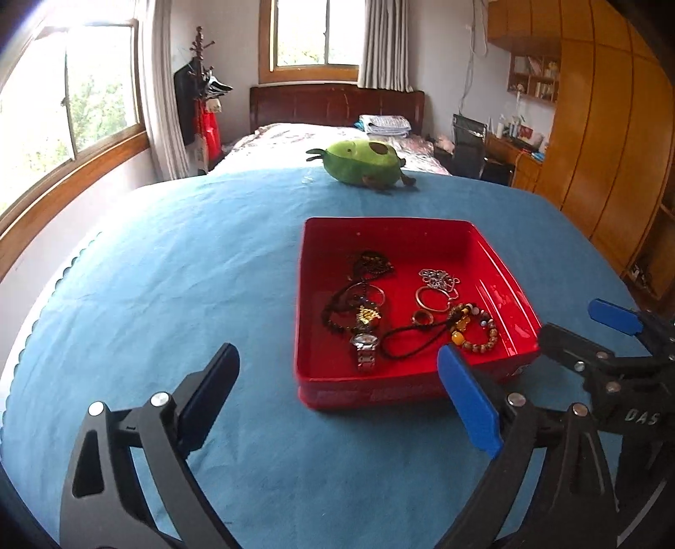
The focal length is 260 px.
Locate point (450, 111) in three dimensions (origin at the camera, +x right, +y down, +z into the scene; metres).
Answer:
(1.253, -1.854, 2.260)

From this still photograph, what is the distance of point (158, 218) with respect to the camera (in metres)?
0.48

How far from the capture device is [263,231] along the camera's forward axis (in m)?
0.43

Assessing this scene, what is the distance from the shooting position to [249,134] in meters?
2.35

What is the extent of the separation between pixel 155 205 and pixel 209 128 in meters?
1.75

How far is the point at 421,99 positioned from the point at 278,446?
116.58 inches

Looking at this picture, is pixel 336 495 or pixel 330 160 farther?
pixel 330 160

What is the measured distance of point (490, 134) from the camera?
2.13 m

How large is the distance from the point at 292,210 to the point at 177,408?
456mm

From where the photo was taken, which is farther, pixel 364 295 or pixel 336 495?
pixel 364 295

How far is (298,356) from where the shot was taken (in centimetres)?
20.0

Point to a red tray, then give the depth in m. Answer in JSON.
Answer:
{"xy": [416, 382], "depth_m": 0.190}

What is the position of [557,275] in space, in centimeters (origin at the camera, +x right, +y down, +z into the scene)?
(43.2, -0.5, 37.5)

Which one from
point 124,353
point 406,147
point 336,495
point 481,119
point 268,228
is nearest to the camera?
point 336,495

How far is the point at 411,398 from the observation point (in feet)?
0.70

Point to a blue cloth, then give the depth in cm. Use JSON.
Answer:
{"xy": [168, 295], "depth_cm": 31.4}

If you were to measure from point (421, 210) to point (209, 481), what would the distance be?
1.804 ft

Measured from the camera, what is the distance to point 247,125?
7.646 feet

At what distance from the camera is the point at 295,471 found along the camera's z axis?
0.575ft

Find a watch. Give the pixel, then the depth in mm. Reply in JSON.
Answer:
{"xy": [365, 344], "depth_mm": 257}
